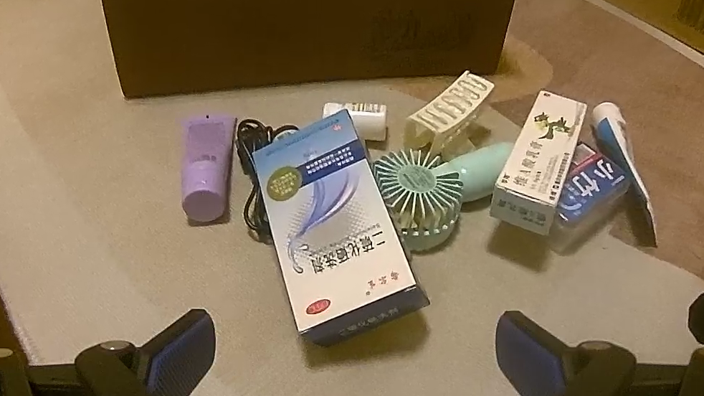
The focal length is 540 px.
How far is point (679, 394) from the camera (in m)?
0.072
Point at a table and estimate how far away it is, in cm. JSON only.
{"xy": [69, 135], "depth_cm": 39.7}
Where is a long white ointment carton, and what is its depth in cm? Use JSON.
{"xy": [543, 164], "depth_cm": 32.4}
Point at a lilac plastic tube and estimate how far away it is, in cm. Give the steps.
Pixel: (207, 178)
Opposite edges: (181, 168), (231, 171)
Span in pixels = sqrt((231 - 181)^2 + (171 - 168)^2) = 50 px
Physical span ≈ 3.4 cm
Distance from the camera = focal length * physical span / span in pixels = 540 * 3.4 / 50 = 36.7 cm
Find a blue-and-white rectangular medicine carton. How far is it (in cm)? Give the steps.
Pixel: (338, 229)
Opposite edges: (276, 253), (386, 207)
Span in pixels = sqrt((386 - 276)^2 + (253 - 207)^2) = 119 px
Physical span ≈ 6.4 cm
Distance from the camera = focal length * physical span / span in pixels = 540 * 6.4 / 119 = 29.0 cm
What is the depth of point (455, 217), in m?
0.337
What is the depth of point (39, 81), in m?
0.447
